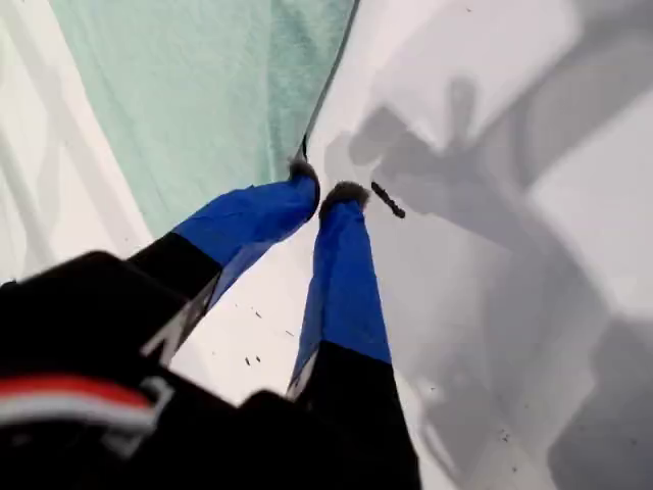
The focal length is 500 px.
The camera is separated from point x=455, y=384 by 6.6 inches.
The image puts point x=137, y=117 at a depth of 9.6 inches.
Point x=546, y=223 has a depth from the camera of 5.1 inches.
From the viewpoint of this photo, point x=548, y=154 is 4.8 inches away.
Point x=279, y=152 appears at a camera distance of 7.2 inches.
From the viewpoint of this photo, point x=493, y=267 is 5.7 inches away.
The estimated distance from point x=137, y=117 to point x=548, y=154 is 7.6 inches.
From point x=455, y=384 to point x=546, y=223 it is 2.6 inches.
